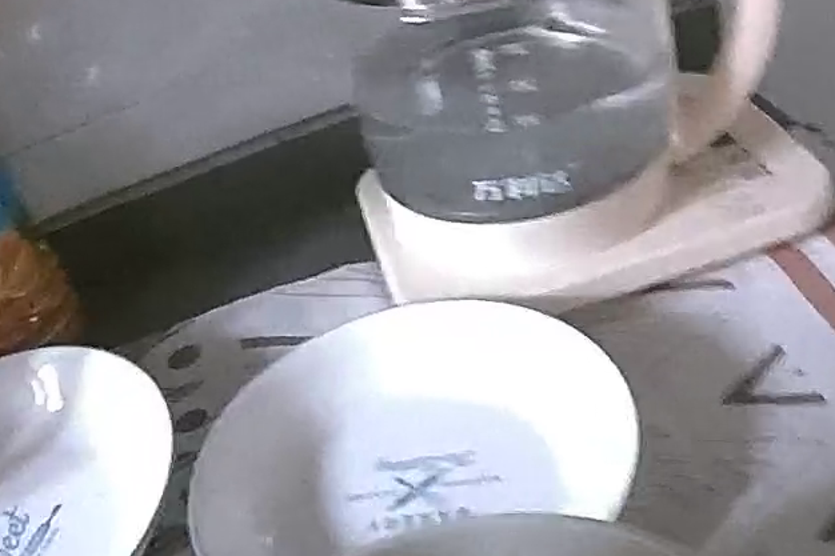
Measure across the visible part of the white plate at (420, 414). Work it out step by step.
True size ~ 18.0 cm
Opposite edges: (189, 497), (623, 380)
Apparent size = sqrt((623 - 189)**2 + (497 - 380)**2) = 449 px
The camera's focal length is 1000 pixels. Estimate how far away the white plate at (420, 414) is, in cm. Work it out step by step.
Depth = focal length * true size / apparent size = 1000 * 18.0 / 449 = 40.1 cm
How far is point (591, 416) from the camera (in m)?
0.387
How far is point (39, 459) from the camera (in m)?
0.485
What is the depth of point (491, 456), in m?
0.408
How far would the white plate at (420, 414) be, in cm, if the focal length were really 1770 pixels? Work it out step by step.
Depth = focal length * true size / apparent size = 1770 * 18.0 / 449 = 71.0 cm
